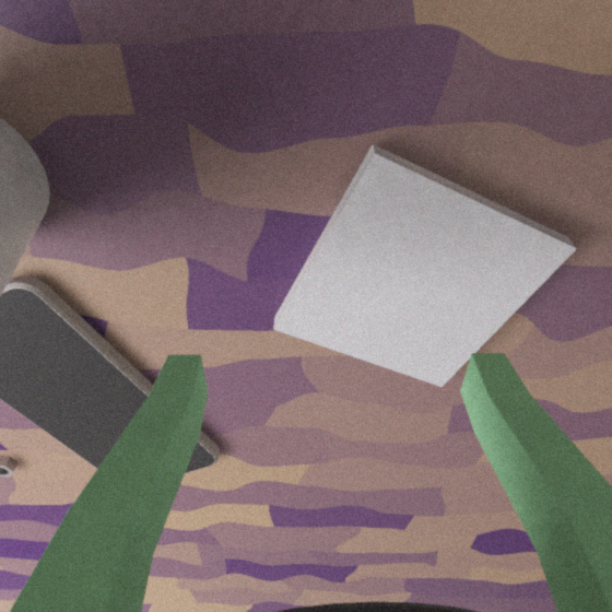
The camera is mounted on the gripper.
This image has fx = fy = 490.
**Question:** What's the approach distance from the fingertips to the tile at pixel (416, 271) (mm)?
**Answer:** Approximately 63 mm.

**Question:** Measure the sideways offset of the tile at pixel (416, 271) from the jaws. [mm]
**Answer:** 37 mm right.

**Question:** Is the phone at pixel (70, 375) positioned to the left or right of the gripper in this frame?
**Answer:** Left.

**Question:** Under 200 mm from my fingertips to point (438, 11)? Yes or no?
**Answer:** Yes.

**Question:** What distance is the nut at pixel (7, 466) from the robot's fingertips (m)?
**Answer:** Approximately 0.260 m.

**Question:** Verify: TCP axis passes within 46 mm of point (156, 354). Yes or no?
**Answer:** No.

